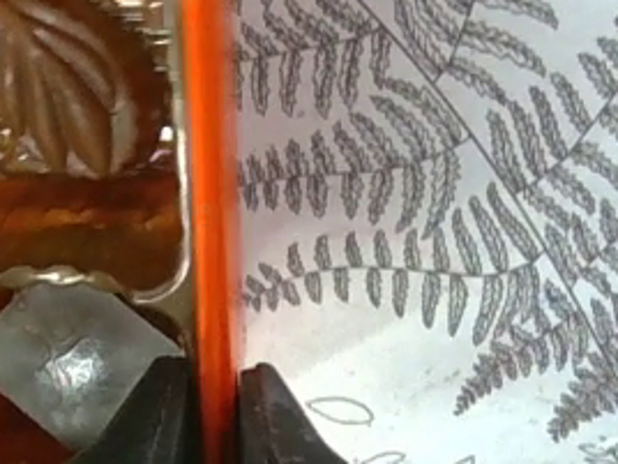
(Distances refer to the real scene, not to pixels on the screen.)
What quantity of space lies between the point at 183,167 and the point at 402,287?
56mm

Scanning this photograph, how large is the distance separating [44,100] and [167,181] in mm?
22

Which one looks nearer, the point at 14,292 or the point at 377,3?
the point at 14,292

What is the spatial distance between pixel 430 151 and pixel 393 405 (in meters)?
0.05

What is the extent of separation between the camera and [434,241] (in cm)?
18.1

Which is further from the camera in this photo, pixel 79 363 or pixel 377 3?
pixel 377 3

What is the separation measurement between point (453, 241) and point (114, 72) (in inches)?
2.75

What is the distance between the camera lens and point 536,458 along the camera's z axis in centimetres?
19.5

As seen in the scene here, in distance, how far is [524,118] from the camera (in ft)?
0.57

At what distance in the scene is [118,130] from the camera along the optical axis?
0.15 meters

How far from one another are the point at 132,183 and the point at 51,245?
1.5cm

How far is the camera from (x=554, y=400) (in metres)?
0.19

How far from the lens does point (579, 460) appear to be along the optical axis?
0.640ft

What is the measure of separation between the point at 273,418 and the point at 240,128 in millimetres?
72

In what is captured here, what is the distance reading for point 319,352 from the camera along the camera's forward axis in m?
0.19

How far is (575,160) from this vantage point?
178 millimetres

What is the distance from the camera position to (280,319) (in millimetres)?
185

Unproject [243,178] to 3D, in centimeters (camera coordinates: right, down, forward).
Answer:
(-1.2, -0.9, 17.6)

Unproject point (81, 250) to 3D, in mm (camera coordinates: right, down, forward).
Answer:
(-34, 3, 148)

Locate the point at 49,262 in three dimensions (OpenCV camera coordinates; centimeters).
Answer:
(-3.9, 0.5, 14.8)
